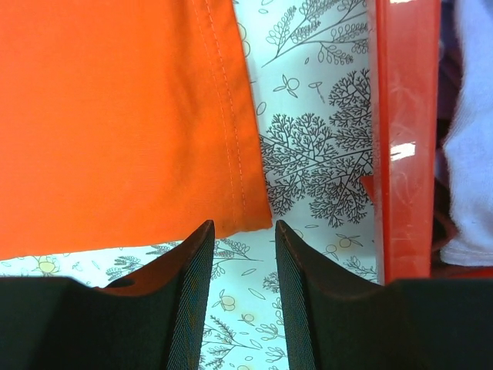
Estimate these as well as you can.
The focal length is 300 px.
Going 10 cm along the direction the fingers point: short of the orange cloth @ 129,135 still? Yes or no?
no
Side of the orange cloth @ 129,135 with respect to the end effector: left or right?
left
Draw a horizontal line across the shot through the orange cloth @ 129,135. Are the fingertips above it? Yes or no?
no
